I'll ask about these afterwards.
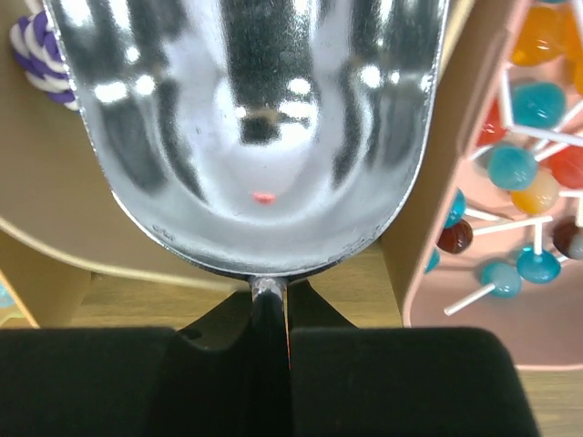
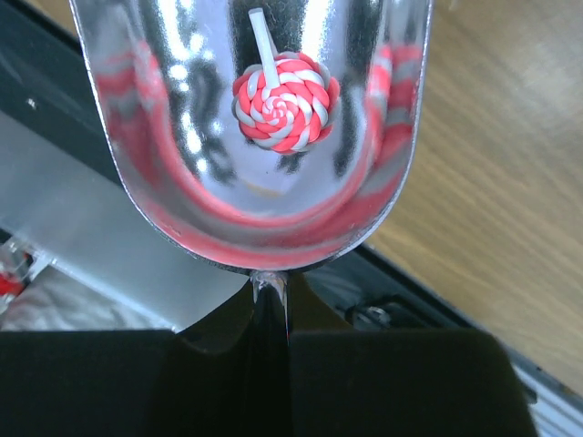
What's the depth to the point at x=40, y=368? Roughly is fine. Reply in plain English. Approximately 3 cm.
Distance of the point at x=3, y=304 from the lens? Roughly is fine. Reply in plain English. 78 cm or so.
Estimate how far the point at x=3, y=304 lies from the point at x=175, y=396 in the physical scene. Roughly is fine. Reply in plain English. About 99 cm.
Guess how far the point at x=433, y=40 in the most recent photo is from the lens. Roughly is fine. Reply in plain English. It's about 14 cm away.
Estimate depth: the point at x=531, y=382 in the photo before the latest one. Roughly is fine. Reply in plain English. Its depth is about 22 cm.
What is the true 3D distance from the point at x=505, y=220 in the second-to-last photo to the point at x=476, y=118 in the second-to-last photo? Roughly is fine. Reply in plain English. Looks like 7 cm.
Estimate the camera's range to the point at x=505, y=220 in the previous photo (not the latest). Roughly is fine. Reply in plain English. 13 cm, roughly.
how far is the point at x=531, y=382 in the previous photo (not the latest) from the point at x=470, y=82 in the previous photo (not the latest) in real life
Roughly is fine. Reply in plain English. The distance is about 22 cm.
